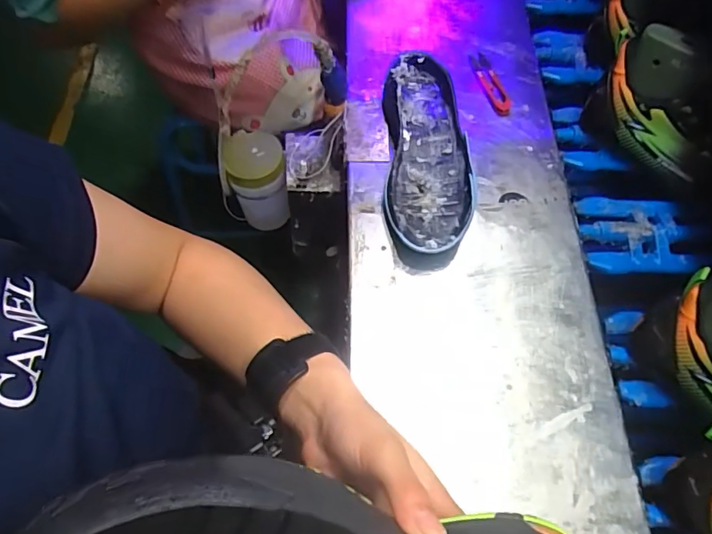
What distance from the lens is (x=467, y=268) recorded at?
1.632ft

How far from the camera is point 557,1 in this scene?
0.74m

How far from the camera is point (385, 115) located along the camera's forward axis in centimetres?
56.1

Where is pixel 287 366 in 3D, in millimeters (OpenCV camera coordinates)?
(-43, 62, 312)

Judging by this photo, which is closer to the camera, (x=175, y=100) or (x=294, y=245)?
(x=294, y=245)

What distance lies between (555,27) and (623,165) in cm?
25.3

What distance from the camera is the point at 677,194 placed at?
60.3 centimetres

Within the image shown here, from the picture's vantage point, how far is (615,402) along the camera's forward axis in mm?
445

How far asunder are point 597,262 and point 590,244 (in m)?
0.02

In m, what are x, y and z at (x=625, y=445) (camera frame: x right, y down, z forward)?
(0.229, 0.151, 0.427)

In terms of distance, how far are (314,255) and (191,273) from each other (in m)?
0.35

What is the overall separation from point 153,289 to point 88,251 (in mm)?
67

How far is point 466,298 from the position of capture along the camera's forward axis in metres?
0.48

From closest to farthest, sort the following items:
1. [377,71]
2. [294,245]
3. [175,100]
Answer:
[377,71] < [294,245] < [175,100]

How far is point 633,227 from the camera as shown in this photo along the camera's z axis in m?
0.56

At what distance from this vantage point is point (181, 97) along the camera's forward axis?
0.82 m

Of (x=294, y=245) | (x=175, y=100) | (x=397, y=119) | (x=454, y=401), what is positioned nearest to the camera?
(x=454, y=401)

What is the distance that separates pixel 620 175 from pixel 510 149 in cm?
15.1

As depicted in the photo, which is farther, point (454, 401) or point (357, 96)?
point (357, 96)

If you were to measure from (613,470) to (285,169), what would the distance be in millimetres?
456

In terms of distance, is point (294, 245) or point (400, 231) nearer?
point (400, 231)

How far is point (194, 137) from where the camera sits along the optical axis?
942 mm

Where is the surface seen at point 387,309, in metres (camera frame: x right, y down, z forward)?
(0.030, 0.041, 0.480)
